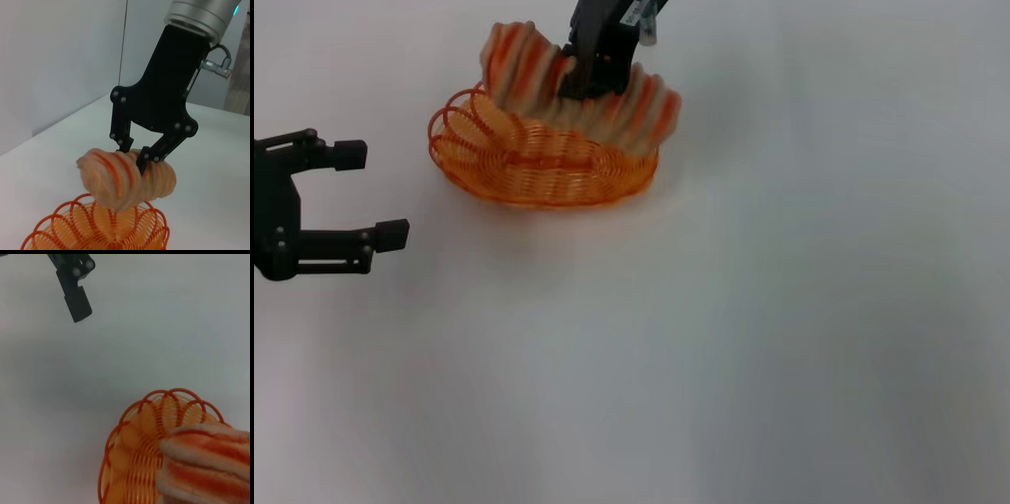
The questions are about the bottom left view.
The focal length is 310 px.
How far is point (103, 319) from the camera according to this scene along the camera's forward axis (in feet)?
1.228

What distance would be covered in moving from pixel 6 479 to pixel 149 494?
12.8cm

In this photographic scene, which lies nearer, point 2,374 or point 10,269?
point 2,374

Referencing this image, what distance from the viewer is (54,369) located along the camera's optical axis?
339 millimetres

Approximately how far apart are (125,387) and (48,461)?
10.8cm

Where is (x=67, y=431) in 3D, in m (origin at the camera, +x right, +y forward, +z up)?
(-0.057, 0.313, -0.052)

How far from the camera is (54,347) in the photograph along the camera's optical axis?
351 millimetres

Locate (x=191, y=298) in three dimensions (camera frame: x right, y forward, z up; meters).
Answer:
(0.087, 0.407, 0.105)

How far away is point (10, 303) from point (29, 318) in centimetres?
3.0

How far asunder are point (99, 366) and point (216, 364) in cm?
13.8

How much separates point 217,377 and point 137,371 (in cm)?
9.4

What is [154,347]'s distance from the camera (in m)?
0.368

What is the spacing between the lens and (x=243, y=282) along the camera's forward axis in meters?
0.431

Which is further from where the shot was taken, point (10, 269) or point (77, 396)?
point (10, 269)

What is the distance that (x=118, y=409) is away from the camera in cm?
32.9

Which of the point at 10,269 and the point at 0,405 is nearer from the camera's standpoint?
the point at 0,405

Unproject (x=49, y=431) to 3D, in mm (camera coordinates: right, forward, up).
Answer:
(-73, 311, -51)

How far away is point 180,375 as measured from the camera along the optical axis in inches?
14.06

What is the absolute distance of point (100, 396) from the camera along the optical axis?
0.333 meters

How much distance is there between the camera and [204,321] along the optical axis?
0.394m

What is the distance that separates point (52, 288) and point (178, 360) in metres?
0.173
